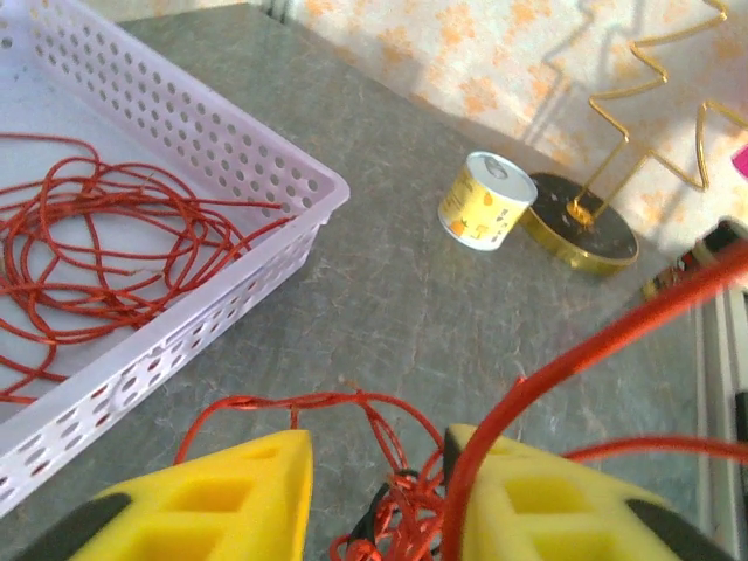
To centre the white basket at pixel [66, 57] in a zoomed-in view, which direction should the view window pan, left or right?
left
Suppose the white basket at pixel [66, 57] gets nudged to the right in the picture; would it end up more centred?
yes
